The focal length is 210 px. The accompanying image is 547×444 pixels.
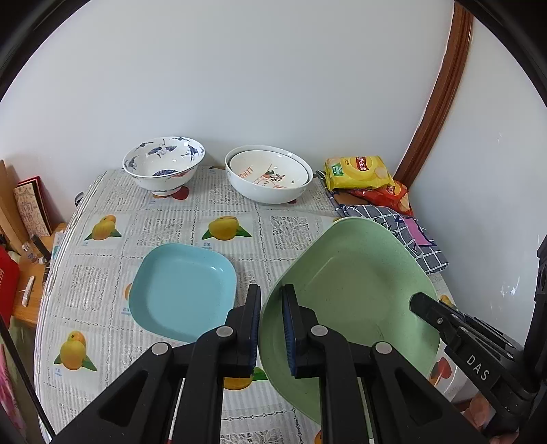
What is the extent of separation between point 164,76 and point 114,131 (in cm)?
18.9

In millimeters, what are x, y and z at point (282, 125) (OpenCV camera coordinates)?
(32, -288, 486)

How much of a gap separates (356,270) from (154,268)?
0.269 meters

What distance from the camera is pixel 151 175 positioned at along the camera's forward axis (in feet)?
1.364

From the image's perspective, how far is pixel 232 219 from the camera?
1.260 ft

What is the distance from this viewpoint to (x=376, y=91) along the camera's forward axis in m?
0.430

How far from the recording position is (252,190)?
1.273 ft

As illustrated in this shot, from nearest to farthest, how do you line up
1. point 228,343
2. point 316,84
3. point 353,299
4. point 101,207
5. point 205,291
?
point 228,343, point 353,299, point 205,291, point 101,207, point 316,84

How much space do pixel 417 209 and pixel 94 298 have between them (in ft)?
2.994

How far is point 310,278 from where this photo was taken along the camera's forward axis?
0.141 m

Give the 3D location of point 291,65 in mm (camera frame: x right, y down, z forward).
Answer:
(49, -402, 368)

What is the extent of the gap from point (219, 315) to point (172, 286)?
8.1 centimetres

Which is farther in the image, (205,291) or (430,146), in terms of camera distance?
(430,146)

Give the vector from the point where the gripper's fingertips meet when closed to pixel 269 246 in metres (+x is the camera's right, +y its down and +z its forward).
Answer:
(-0.002, -0.020, 0.243)

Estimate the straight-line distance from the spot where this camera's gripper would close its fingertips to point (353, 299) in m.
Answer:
0.065

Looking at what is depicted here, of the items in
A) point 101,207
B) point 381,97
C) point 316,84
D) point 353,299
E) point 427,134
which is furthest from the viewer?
point 427,134

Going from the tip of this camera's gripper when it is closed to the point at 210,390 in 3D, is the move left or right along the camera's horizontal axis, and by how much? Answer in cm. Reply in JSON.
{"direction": "left", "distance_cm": 1.7}

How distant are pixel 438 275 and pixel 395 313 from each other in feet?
1.427

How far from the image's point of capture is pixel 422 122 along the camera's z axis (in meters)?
0.497

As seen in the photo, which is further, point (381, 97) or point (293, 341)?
point (381, 97)

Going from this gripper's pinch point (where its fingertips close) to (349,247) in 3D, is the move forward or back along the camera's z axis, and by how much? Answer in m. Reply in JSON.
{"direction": "forward", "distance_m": 0.025}

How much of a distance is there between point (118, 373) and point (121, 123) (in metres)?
0.527

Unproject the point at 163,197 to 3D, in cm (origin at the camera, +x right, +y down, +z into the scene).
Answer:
(-22.9, -8.7, 40.5)

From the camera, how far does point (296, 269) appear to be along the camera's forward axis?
0.125 meters

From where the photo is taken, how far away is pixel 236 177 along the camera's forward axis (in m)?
0.383

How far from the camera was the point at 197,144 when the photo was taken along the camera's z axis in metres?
0.420

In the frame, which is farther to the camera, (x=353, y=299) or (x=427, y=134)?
(x=427, y=134)
